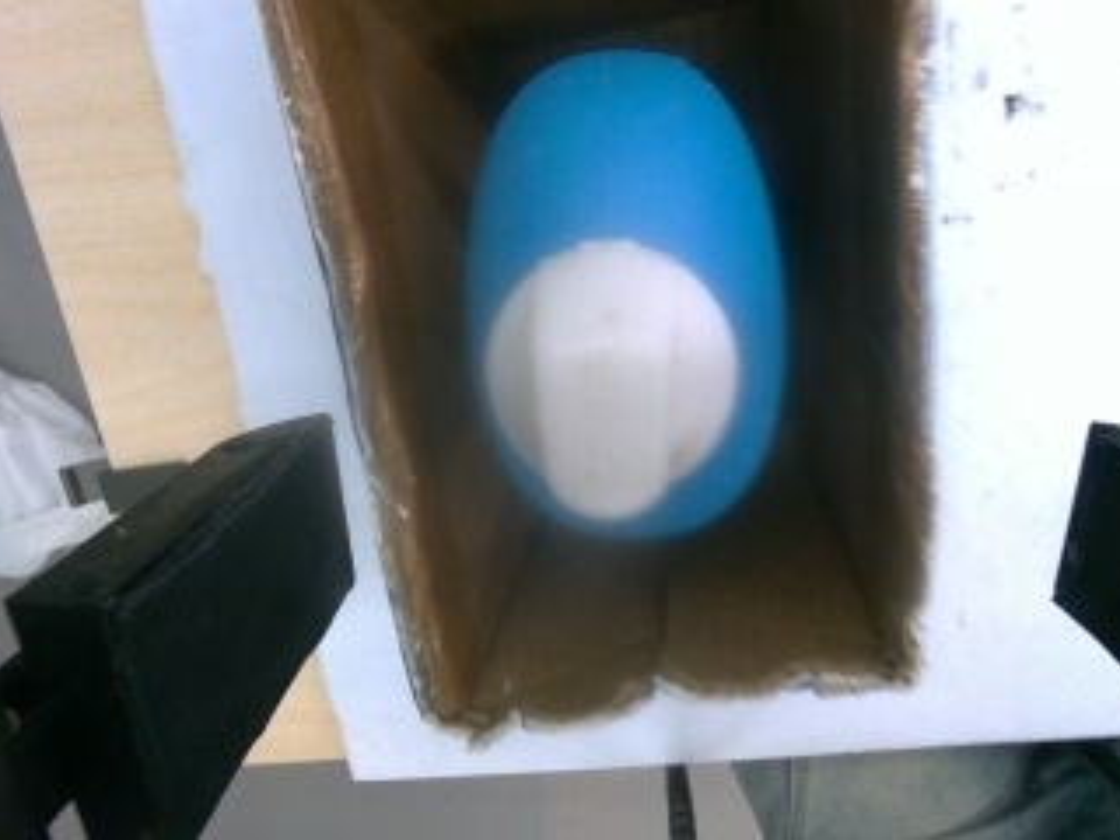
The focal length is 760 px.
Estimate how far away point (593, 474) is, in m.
0.10
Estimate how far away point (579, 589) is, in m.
0.18
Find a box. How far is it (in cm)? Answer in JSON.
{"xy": [558, 621], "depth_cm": 17.3}
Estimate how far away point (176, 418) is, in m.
0.32
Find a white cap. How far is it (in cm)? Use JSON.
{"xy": [614, 358], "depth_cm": 9.3}
